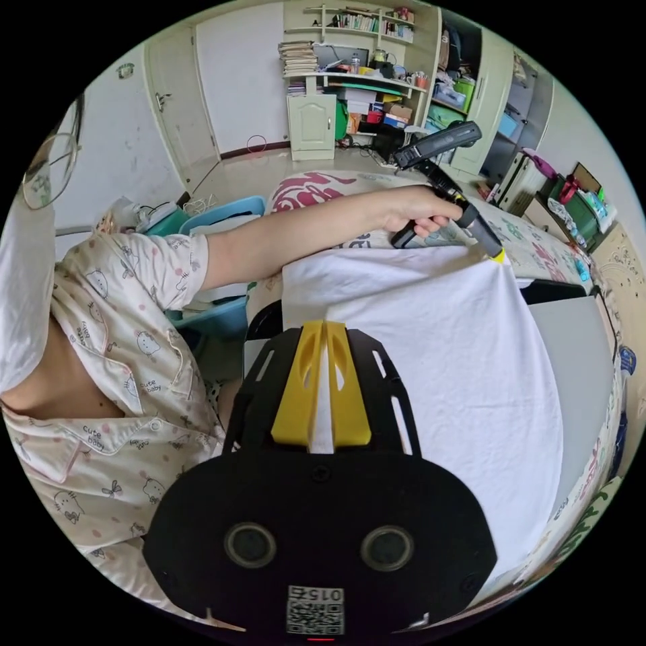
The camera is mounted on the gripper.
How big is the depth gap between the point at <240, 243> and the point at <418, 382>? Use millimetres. The point at <240, 243> is 66 mm farther back.
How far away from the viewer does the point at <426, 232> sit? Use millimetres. I'd estimate 225 mm.
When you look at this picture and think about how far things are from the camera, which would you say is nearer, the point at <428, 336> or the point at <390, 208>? Closer: the point at <428, 336>
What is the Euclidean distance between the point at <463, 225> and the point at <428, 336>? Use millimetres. ~167 mm
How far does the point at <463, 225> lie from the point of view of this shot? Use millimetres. It's about 191 mm away.
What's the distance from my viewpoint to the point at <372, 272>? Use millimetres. It's about 214 mm away.
